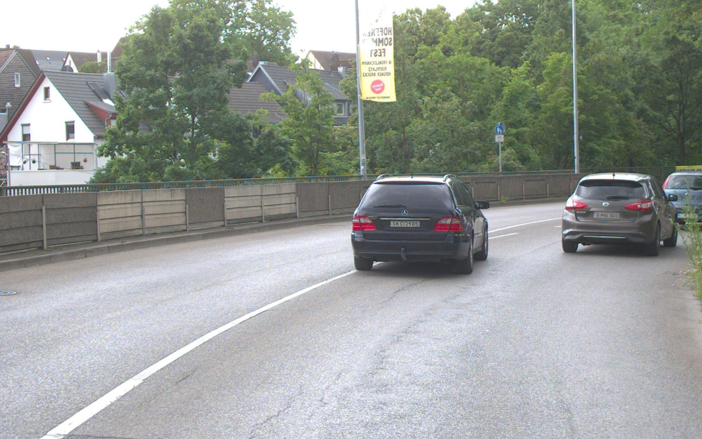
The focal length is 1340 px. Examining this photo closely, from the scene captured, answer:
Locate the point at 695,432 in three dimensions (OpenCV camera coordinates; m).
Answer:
(2.20, 1.35, 8.57)

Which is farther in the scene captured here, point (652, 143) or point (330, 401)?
point (652, 143)

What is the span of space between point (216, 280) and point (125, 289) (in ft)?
5.69

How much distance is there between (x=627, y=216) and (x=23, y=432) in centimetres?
1772

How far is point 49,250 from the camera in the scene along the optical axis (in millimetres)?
21763

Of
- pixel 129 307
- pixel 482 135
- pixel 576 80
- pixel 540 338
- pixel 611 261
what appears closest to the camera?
pixel 540 338

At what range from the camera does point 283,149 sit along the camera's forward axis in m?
45.5

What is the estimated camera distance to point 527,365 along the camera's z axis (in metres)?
11.3

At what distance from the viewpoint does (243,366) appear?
10.9 meters

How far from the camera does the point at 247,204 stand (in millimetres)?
30719

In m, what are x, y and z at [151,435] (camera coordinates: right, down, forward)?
(-1.21, 1.30, 8.12)

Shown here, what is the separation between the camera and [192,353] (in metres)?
11.6

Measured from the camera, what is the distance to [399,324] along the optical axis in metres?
14.3

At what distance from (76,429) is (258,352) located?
3.70m

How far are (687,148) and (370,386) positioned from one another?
233 ft

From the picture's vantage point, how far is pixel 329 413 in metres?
9.09

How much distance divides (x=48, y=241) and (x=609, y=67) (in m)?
52.3

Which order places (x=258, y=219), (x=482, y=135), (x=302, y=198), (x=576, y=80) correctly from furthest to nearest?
(x=576, y=80) → (x=482, y=135) → (x=302, y=198) → (x=258, y=219)

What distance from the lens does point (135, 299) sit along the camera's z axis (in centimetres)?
1615

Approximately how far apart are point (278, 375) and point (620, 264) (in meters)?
13.3

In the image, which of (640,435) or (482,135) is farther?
(482,135)

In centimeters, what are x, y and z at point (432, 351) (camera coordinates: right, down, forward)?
(74, 119, 1218)

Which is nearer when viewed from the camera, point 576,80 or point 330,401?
point 330,401
